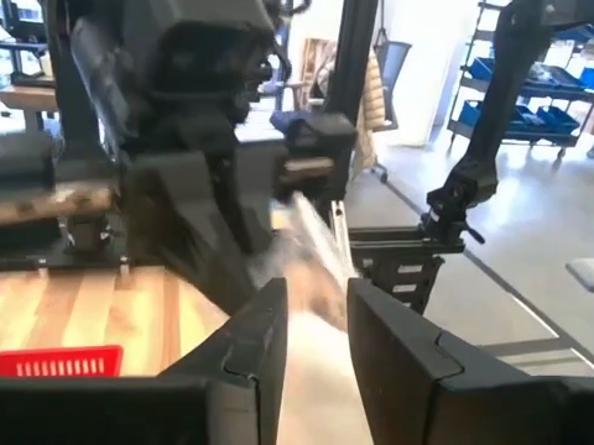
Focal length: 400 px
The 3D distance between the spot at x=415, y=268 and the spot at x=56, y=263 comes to 0.58 m.
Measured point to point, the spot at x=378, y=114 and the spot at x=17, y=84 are 2.24 m apart.
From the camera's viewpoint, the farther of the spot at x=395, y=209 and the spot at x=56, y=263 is the spot at x=395, y=209.
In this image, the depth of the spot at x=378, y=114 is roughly 3.00 m.
